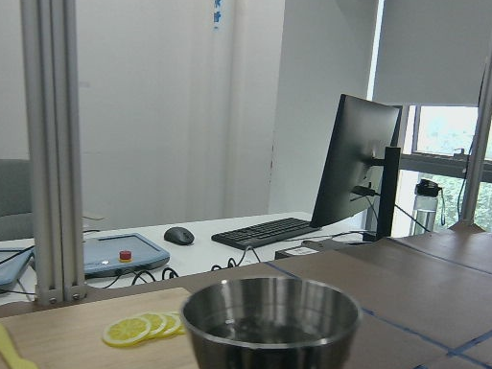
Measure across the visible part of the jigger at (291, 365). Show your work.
True size ≈ 3.8 cm
Edges: (198, 365), (344, 365)
Apparent size = 344 - 198 = 146 px
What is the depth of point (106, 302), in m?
0.631
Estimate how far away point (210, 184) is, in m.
2.899
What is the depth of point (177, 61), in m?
2.786
